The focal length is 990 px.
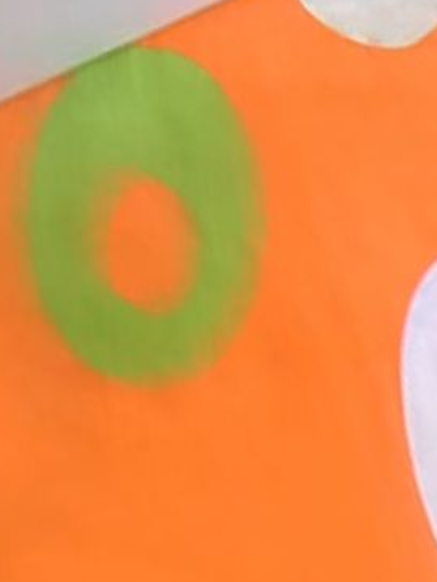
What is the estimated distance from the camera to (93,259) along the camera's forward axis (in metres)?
0.433

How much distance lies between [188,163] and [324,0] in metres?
0.146

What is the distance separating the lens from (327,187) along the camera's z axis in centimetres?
45.2

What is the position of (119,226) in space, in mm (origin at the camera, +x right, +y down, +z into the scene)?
(-43, -29, 440)

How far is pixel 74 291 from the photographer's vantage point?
16.83 inches

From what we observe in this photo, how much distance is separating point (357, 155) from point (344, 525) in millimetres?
172

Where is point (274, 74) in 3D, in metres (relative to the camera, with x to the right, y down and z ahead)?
(0.027, -0.105, 0.471)

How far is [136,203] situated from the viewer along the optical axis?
1.467ft

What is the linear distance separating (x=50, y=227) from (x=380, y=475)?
0.582 feet

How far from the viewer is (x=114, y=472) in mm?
397

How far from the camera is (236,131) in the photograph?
0.460 meters

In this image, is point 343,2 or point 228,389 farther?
point 343,2

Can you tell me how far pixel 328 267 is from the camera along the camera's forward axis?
1.422ft

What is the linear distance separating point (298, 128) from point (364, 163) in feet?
0.116

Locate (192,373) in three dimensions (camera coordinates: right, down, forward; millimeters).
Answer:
(-10, 33, 415)

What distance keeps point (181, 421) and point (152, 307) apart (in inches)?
2.01

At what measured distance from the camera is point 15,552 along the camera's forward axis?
0.381 meters

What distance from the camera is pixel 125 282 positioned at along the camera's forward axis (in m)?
0.429

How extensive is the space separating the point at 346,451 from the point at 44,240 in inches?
6.23

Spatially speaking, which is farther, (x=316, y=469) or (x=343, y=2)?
(x=343, y=2)

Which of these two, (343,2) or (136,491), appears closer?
(136,491)
